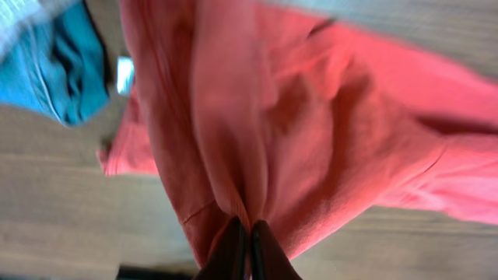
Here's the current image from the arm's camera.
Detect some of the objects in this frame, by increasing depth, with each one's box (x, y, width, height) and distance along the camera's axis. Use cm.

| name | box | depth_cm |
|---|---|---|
| blue cloth | [0, 2, 108, 124] | 18.3 |
| small white object | [116, 57, 19, 39] | 21.4 |

